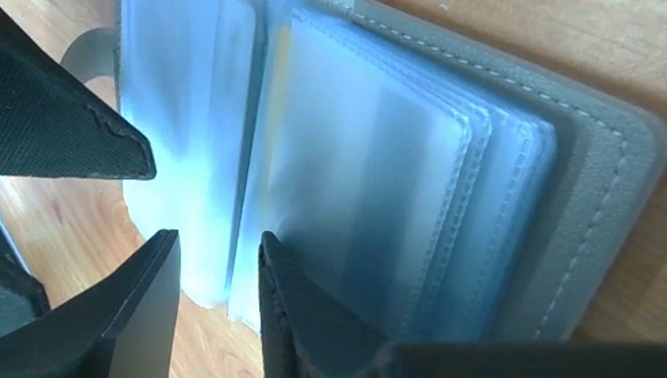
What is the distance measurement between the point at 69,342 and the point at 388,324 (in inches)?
2.75

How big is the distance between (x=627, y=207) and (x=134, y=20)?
141 millimetres

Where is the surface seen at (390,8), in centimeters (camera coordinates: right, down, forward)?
(1.0, -3.4, 11.2)

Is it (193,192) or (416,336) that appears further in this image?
(193,192)

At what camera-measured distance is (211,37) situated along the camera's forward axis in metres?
0.143

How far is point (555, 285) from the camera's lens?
10.3 centimetres

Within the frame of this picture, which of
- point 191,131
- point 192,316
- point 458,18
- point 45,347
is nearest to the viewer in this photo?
point 45,347

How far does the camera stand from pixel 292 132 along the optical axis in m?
0.133

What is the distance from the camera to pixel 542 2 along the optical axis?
9.3 centimetres

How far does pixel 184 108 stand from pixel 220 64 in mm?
25

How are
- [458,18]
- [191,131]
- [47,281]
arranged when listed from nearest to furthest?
[458,18]
[191,131]
[47,281]

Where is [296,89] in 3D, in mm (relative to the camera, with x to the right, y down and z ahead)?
(-9, -22, 128)

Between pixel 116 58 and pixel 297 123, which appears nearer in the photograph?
pixel 297 123

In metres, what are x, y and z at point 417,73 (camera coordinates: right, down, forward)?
(0.014, -0.021, 0.106)

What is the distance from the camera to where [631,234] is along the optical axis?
0.094m

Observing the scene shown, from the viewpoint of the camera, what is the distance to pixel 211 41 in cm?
14.3

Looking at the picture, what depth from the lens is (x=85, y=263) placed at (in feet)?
1.010

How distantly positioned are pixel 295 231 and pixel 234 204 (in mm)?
24

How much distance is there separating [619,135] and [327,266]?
68 millimetres

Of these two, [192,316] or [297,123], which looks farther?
[192,316]

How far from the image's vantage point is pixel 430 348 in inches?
1.36

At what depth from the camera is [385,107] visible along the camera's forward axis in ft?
0.364
